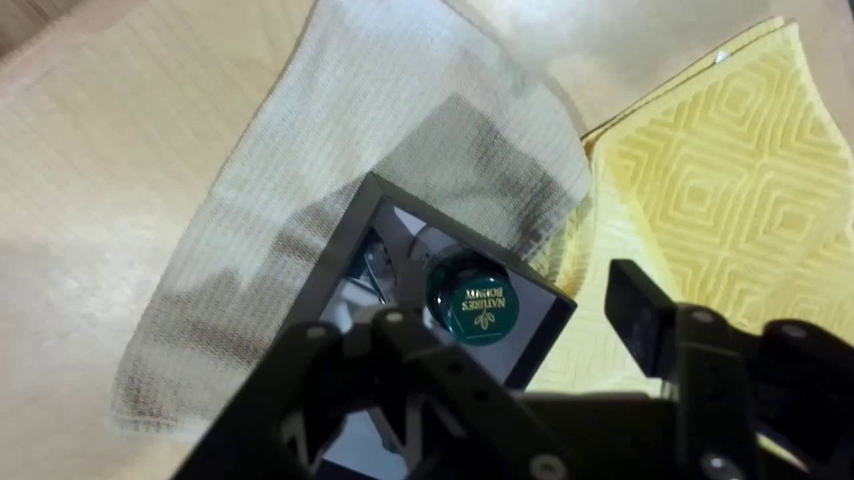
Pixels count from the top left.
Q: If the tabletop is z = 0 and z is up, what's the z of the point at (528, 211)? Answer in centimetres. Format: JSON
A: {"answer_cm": 1.9}
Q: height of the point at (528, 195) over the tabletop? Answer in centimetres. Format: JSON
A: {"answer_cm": 1.9}
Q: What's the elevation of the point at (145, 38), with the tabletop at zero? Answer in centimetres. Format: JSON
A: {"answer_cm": 0.0}
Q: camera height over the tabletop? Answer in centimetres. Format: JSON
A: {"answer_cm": 33.9}
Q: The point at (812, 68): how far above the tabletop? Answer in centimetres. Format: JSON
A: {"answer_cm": 0.0}
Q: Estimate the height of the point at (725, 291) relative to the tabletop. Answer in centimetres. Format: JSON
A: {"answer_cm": 1.7}
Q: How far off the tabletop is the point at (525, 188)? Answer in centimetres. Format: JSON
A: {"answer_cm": 1.9}
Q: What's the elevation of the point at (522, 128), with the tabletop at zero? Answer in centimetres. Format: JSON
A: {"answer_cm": 2.2}
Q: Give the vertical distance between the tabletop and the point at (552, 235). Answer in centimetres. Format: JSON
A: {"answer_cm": 3.1}
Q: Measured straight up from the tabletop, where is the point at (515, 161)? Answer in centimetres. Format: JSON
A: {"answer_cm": 2.1}
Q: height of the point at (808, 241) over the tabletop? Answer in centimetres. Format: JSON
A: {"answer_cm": 1.8}
